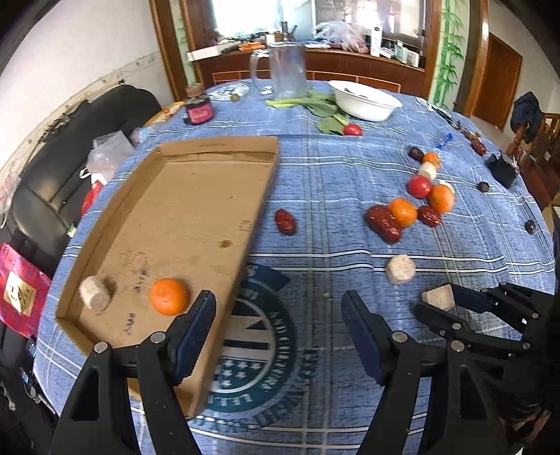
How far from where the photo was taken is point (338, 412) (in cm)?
11.5

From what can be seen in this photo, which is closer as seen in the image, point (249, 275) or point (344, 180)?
point (249, 275)

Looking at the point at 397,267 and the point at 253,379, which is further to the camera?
the point at 397,267

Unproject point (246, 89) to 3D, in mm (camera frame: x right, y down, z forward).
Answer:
(-91, -409, 495)

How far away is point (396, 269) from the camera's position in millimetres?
168

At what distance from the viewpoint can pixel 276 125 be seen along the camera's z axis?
0.349m

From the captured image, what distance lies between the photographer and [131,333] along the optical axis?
6.17 inches

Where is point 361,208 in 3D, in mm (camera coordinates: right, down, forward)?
(92, -30, 228)

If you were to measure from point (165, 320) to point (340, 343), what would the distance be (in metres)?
0.152

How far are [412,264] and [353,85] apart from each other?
1.375ft

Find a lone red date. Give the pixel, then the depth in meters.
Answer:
[285,222], 0.209 meters

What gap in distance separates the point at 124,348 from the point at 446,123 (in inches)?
26.57

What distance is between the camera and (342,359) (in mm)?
143

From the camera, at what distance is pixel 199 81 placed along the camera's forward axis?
99.4 centimetres

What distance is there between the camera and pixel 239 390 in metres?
0.133

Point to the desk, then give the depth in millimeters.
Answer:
(315,217), 227 millimeters

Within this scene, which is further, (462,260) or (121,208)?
(121,208)

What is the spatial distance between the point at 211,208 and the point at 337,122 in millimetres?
278

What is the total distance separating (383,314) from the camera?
6.34 inches

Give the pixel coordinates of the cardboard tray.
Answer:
(196, 224)
